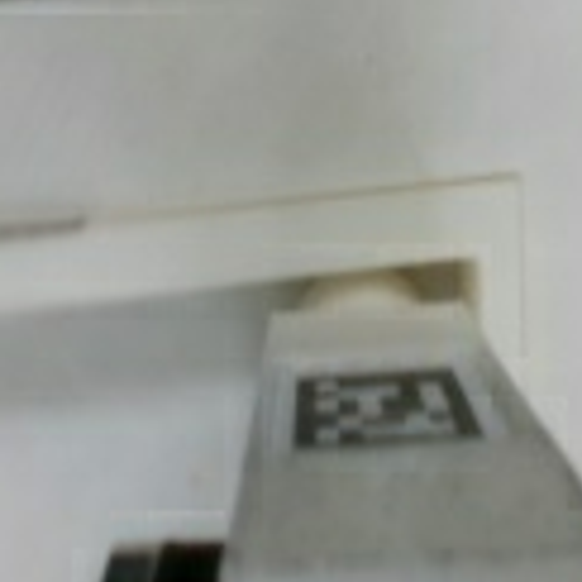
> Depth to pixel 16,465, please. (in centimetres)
Pixel 16,465 is at a depth of 15.4cm.
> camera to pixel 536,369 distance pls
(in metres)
The distance between the lens and pixel 536,369 is 0.117m.
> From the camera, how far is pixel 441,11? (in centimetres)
Measured from the camera, pixel 441,11 is 11.2cm away.
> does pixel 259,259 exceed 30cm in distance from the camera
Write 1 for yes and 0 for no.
0
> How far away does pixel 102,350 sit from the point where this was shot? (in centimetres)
Pixel 102,350 has a depth from the camera of 15.0cm.
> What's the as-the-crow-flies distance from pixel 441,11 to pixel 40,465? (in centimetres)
The straight-line distance between pixel 441,11 and pixel 40,465 is 9.3cm.
